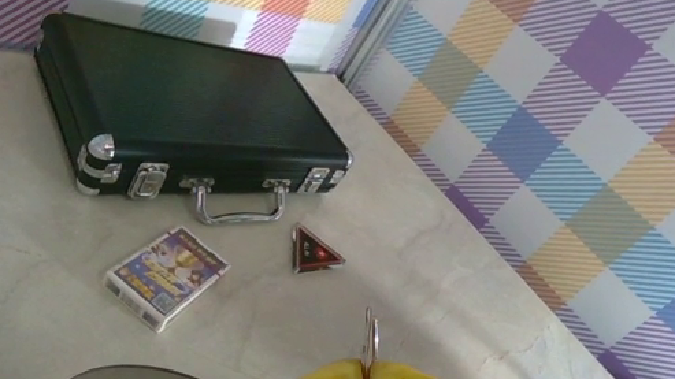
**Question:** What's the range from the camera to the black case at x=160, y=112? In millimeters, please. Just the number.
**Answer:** 499

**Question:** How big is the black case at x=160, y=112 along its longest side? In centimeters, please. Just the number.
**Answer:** 30.9

